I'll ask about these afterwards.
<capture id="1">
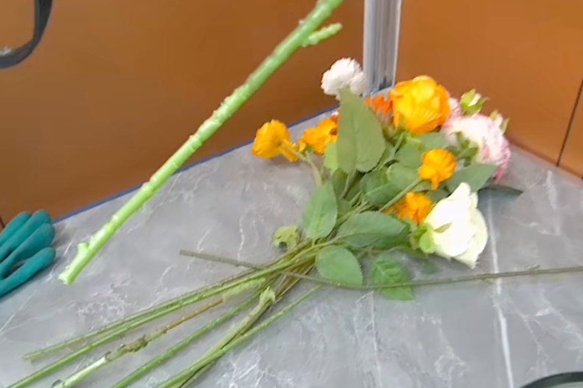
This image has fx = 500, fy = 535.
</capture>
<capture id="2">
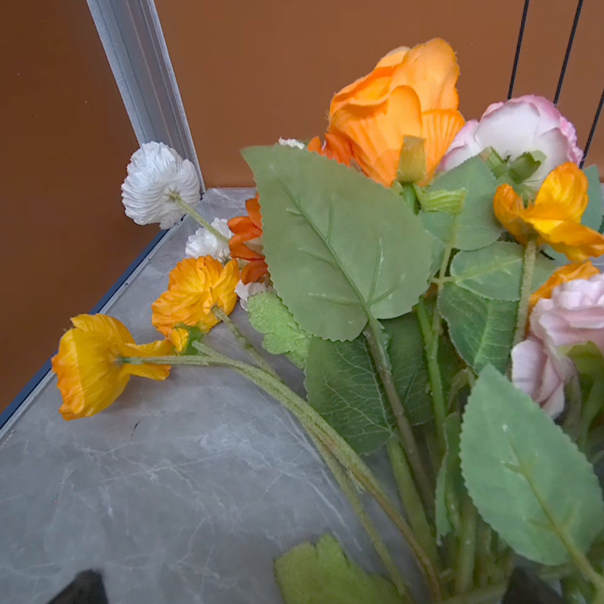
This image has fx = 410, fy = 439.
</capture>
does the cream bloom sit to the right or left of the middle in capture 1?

Right.

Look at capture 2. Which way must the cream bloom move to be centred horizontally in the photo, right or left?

Right.

